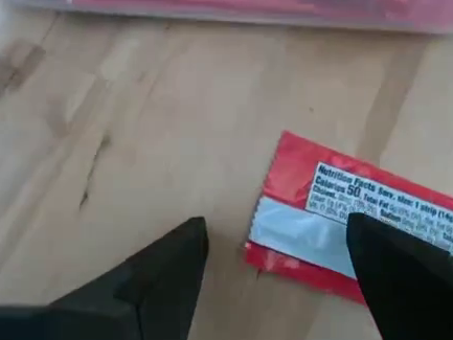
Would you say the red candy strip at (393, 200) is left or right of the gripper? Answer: right
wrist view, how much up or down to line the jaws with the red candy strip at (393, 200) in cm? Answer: 1.0 up
